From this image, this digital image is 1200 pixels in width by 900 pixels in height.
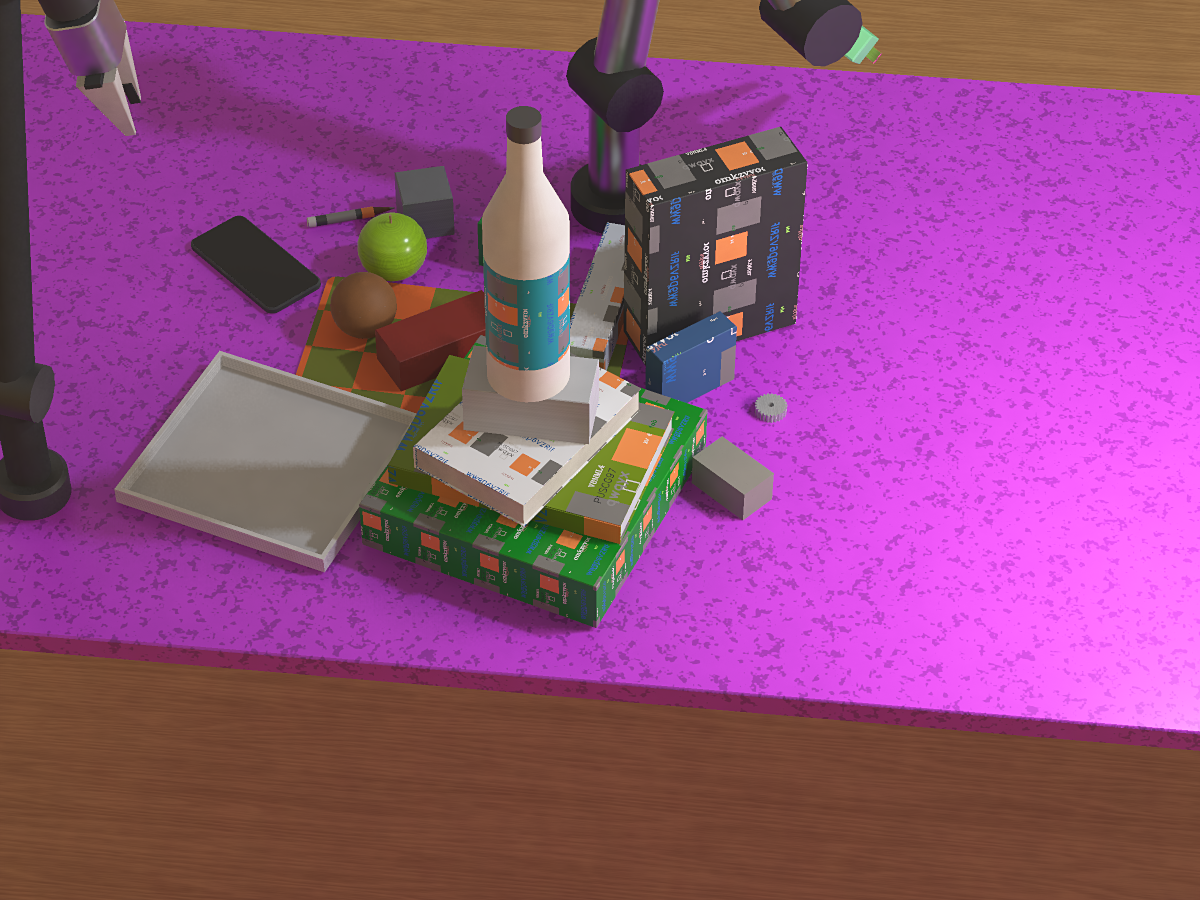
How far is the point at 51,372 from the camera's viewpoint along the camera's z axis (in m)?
2.666

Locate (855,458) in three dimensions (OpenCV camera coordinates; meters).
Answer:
(0.248, 0.008, 2.806)

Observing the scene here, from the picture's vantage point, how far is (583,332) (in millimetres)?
2867

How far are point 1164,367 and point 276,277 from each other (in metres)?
0.905

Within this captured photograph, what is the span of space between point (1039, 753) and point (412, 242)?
110.7 cm

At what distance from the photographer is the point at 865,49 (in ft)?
9.679

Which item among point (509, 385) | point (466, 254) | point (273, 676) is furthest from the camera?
point (273, 676)

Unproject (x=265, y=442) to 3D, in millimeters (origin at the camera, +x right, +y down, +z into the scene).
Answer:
(-325, -7, 2809)

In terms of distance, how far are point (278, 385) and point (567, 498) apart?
373 mm

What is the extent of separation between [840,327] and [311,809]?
0.972 metres

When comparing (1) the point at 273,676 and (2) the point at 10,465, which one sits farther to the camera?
(1) the point at 273,676

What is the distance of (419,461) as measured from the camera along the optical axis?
8.762 ft

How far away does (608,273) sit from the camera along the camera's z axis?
2928mm

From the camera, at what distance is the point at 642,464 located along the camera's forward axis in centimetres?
268.3

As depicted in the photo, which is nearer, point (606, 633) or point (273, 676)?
point (606, 633)

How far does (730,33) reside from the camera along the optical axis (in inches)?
177.91

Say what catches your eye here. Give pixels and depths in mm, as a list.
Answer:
- marker (345, 216): 3034 mm
- gear (770, 408): 2839 mm

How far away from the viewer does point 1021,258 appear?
3.007 metres
